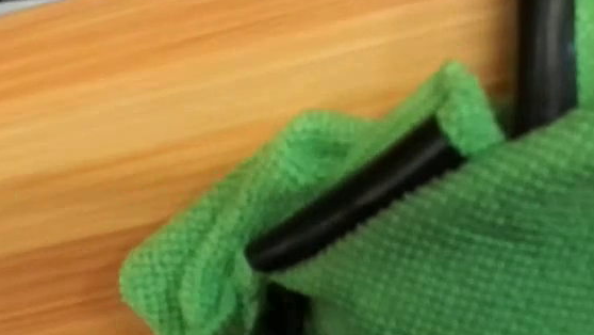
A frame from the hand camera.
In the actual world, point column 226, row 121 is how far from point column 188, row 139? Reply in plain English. It's about 0.9cm.
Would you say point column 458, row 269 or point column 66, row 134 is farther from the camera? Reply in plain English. The farther one is point column 66, row 134.
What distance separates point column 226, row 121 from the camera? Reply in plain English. I'd say 17.0cm.
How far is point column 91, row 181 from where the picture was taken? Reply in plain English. About 17.6cm from the camera.
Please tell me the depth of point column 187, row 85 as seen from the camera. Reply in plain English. It's roughly 17.0cm from the lens.
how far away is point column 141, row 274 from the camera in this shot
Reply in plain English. Looks like 16.4cm.
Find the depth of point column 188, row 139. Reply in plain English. 17.1cm.
